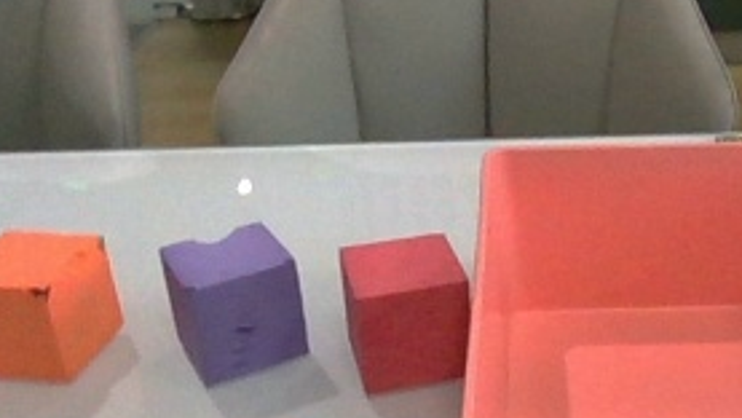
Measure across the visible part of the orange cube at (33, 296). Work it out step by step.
Real size ≈ 8.0 cm
Endpoints: (29, 379), (37, 235)
Size in pixels = √((37 − 29)² + (379 − 235)²) = 144 px
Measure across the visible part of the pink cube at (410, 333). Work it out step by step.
Real size ≈ 8.0 cm
Endpoints: (398, 239), (418, 385)
Size in pixels = √((418 − 398)² + (385 − 239)²) = 147 px
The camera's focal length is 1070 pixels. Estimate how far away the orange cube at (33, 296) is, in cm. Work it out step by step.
Distance from the camera = focal length × real size ÷ size in pixels = 1070 × 8.0 ÷ 144 = 59.4 cm
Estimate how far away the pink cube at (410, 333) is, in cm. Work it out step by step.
Distance from the camera = focal length × real size ÷ size in pixels = 1070 × 8.0 ÷ 147 = 58.2 cm
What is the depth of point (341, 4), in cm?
104.6
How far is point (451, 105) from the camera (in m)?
1.082
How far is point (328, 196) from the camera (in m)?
0.797
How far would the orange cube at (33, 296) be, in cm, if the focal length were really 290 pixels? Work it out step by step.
Distance from the camera = focal length × real size ÷ size in pixels = 290 × 8.0 ÷ 144 = 16.1 cm
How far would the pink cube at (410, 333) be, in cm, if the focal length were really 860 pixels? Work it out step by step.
Distance from the camera = focal length × real size ÷ size in pixels = 860 × 8.0 ÷ 147 = 46.8 cm
